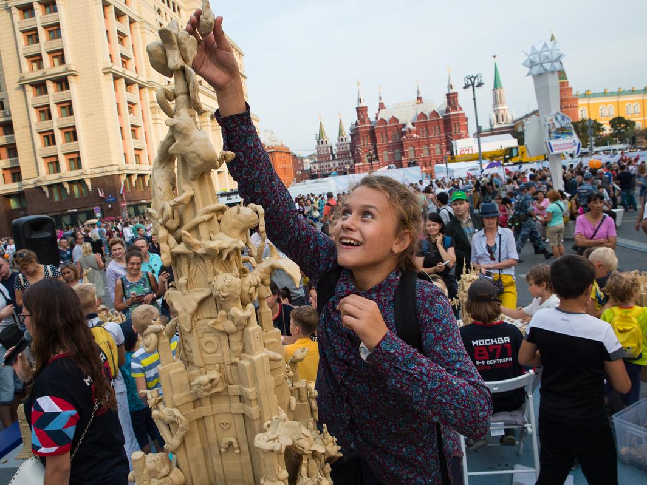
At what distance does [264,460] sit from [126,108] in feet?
122

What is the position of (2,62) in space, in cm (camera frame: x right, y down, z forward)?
(-2458, -1379, 3273)

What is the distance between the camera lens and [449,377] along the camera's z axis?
118 centimetres

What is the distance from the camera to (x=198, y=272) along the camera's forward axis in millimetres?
1527

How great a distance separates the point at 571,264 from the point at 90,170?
34997 mm

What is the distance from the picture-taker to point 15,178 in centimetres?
3493

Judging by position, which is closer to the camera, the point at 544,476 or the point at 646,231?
the point at 544,476

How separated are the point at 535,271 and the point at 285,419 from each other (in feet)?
11.4

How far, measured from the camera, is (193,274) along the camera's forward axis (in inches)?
60.2

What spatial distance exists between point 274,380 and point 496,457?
3265mm

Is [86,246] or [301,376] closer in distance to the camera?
[301,376]

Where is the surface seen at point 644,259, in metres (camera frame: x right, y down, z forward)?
(6.58, 0.35, 9.26)

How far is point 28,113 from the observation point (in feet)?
105

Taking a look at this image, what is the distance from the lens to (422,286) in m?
1.43

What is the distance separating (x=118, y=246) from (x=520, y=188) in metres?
11.0

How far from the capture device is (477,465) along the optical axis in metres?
3.90

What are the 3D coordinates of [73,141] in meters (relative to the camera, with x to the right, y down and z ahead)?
(-18.64, -7.57, 32.13)

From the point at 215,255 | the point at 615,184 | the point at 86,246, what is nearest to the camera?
the point at 215,255

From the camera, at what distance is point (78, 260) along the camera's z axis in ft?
27.7

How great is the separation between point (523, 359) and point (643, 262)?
7.84 metres

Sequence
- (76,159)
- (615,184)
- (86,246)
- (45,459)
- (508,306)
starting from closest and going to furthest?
(45,459) → (508,306) → (86,246) → (615,184) → (76,159)

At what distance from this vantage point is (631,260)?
9265mm

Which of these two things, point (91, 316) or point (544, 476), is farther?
point (91, 316)
